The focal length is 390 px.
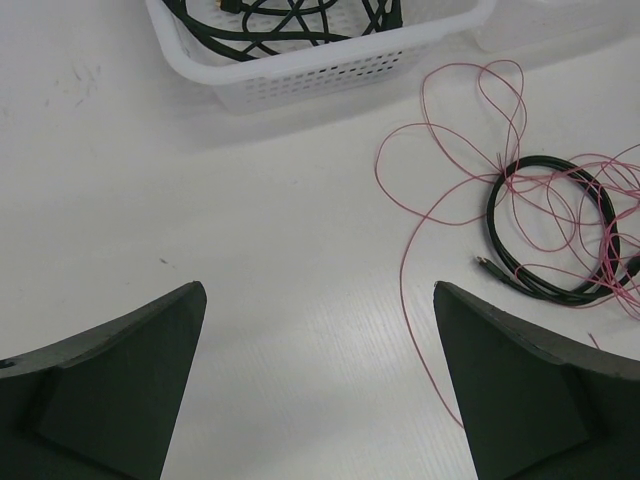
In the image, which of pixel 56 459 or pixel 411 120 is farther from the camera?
pixel 411 120

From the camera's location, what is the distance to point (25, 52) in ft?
1.219

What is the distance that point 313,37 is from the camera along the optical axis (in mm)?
336

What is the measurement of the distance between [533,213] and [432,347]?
164mm

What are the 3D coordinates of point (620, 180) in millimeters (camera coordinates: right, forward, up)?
(301, 391, 66)

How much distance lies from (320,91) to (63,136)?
23.8 cm

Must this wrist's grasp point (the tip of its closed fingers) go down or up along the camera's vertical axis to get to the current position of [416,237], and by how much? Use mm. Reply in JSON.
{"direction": "up", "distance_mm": 25}

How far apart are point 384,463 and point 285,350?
11.7 centimetres

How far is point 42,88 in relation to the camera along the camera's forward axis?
1.191 ft

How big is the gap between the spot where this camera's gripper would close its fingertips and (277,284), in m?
0.188

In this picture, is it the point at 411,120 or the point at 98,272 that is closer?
the point at 98,272

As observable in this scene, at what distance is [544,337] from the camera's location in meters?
0.091

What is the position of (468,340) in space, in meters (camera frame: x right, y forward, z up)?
(0.043, 0.116, -0.028)

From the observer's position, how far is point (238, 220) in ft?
1.132

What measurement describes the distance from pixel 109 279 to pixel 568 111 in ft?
1.555

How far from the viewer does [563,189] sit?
38.1 centimetres

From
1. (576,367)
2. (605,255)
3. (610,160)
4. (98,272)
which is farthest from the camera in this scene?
(610,160)

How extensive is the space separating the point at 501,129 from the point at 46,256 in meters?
0.436

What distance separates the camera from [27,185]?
0.339 metres

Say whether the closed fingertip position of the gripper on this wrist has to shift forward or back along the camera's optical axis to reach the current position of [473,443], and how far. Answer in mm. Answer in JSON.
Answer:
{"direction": "back", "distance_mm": 37}

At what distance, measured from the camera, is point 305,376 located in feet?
1.039

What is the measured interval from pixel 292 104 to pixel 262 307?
0.646 ft

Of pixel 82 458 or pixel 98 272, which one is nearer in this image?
pixel 82 458

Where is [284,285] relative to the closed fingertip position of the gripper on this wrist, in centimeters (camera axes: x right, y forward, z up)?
(-3.0, 18.4, -1.6)

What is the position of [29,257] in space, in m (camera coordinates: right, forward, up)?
(-0.244, 0.324, -0.009)

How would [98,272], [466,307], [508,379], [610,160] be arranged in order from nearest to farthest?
[508,379] < [466,307] < [98,272] < [610,160]

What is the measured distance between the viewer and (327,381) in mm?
317
